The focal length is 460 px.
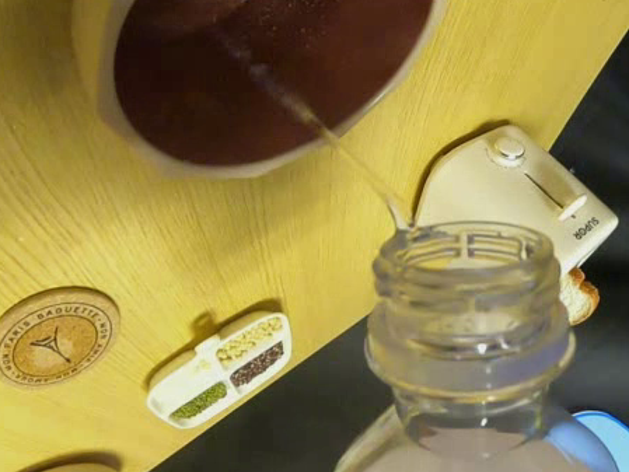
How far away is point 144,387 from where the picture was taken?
360mm

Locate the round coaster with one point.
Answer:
(55, 336)

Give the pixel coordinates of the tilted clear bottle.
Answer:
(477,451)

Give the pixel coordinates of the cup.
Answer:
(273, 25)

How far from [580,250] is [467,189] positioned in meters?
0.116

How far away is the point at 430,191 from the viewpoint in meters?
0.414

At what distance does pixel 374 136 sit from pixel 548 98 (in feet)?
0.926

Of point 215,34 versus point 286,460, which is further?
point 286,460

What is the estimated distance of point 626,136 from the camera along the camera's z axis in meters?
0.842

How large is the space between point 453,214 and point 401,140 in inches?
3.73

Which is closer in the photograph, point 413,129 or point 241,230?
point 241,230

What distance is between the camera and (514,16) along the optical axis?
0.981 feet

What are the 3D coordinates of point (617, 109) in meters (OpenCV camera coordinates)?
(0.643, -0.361, 0.845)

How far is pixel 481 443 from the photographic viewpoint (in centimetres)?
7.2

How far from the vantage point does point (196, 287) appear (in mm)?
324

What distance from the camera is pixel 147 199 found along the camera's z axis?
23.5 cm

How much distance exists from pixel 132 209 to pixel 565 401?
70.1cm

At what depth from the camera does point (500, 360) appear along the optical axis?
2.66 inches

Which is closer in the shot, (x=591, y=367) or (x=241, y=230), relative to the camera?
(x=241, y=230)

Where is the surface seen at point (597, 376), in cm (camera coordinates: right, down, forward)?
(46.6, 26.9, 62.9)
